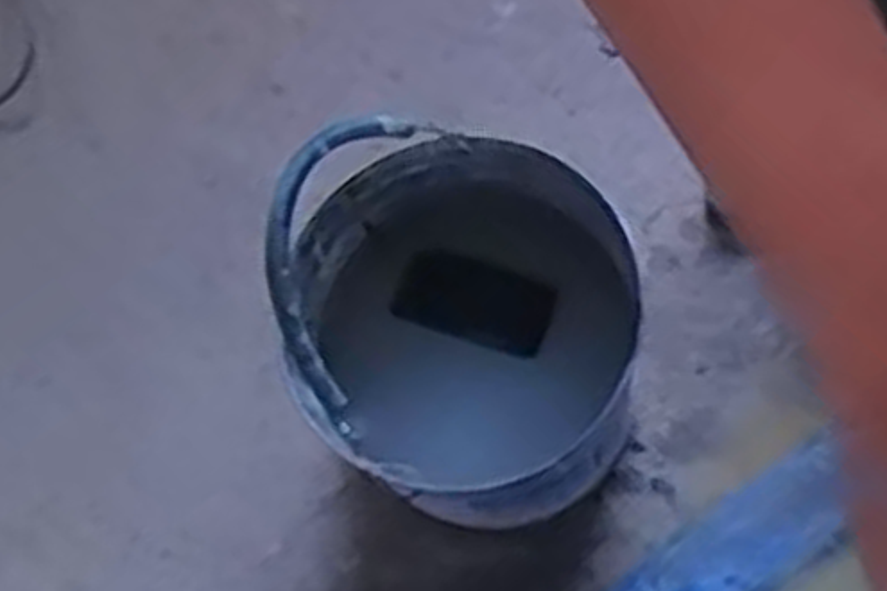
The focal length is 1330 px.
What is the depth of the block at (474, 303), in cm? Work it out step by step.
Edges: (399, 276), (550, 325)
Real size ≈ 13.5 cm
Size in pixels = √((550 − 399)² + (325 − 276)²) = 159 px
Distance from the camera = focal length × real size ÷ size in pixels = 1330 × 13.5 ÷ 159 = 112.9 cm
